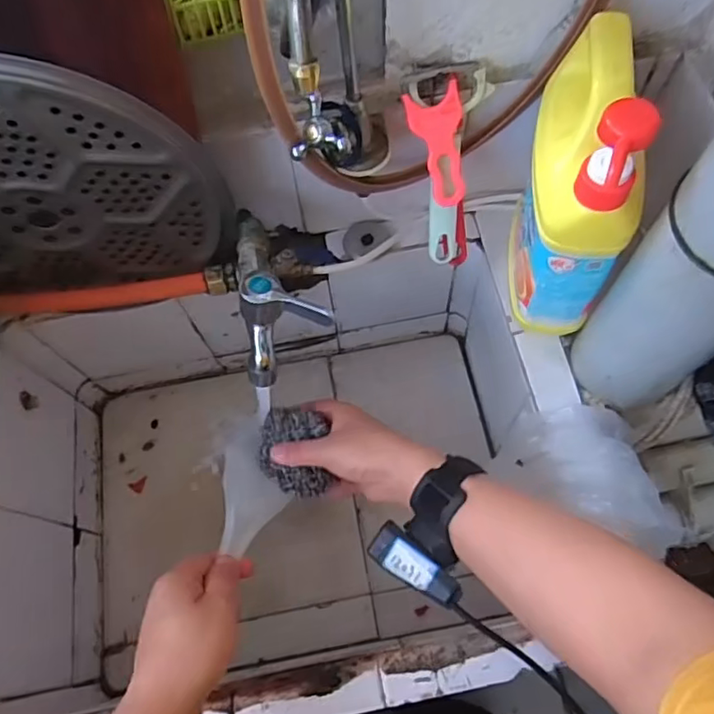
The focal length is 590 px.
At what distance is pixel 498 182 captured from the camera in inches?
22.88

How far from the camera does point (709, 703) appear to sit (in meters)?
0.24

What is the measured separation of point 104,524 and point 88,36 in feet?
1.80

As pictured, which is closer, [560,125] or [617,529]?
[560,125]

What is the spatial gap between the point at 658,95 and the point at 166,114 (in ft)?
1.31

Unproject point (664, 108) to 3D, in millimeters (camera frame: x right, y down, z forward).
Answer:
(259, -210, 495)

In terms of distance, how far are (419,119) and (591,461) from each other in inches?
11.81

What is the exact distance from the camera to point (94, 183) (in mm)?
422

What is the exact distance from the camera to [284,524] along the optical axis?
68.6 cm

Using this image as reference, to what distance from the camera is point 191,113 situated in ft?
1.31

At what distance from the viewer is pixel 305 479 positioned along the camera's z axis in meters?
0.47

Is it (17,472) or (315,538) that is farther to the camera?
(315,538)

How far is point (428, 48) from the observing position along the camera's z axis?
43.7 centimetres

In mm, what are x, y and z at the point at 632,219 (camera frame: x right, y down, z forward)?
(178, -89, 380)

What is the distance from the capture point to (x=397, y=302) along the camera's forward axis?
2.340 ft

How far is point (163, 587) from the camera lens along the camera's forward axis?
38.0cm

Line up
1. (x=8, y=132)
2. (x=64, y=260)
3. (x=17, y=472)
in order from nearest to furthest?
(x=8, y=132)
(x=64, y=260)
(x=17, y=472)

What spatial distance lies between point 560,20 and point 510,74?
0.177 ft

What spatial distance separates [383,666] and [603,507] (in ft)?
0.67

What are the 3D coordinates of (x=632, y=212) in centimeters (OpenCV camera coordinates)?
(17.7, -9.2, 37.7)

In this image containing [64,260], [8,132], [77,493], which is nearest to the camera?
[8,132]

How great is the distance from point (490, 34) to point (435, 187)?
0.12 meters

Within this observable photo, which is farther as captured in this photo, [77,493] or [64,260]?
[77,493]
